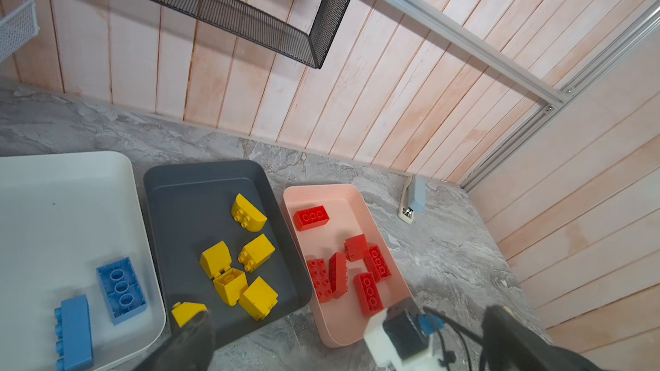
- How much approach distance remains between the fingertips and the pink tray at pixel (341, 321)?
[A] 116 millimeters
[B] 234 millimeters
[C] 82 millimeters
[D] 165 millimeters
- B
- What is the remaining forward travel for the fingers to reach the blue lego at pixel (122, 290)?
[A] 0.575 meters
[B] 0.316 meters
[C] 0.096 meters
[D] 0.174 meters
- D
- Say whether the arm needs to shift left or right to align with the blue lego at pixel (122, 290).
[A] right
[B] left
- B
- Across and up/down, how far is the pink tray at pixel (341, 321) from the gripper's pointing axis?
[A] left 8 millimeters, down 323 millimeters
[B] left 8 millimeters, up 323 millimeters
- A
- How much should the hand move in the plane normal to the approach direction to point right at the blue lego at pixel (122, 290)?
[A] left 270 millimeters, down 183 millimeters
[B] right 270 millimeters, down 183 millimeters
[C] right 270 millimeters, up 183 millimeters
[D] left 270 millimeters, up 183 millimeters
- A
